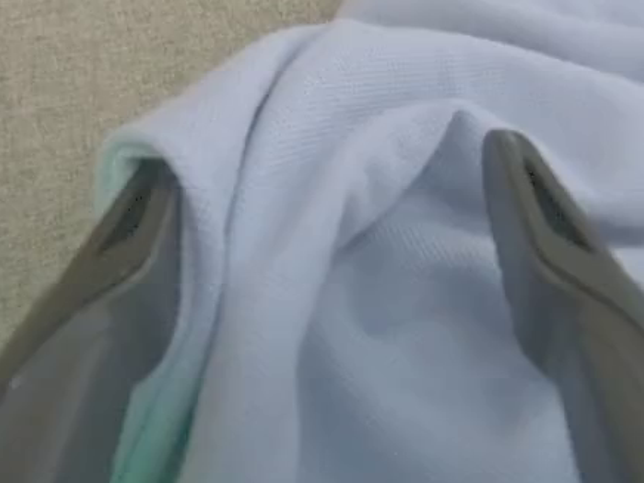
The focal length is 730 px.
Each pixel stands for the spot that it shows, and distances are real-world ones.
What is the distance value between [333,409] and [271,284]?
0.03m

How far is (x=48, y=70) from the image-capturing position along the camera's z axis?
172mm

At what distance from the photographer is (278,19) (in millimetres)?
183

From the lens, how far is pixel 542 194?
97 mm

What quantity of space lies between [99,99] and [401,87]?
0.242 feet

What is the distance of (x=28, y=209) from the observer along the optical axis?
0.501 ft

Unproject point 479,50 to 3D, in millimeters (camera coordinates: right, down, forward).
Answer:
(33, -40, 146)

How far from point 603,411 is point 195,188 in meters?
0.06

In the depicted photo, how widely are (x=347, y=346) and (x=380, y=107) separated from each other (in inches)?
1.79

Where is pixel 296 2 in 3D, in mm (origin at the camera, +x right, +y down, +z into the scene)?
(-7, -65, 188)

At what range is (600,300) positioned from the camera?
0.08 m

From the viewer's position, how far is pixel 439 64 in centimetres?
14.4

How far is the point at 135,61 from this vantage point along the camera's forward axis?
0.573 feet

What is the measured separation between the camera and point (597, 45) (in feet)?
0.53

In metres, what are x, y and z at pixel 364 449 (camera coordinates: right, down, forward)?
(0.007, 0.033, 0.126)

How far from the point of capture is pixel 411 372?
13.2cm

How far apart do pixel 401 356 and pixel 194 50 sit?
93mm
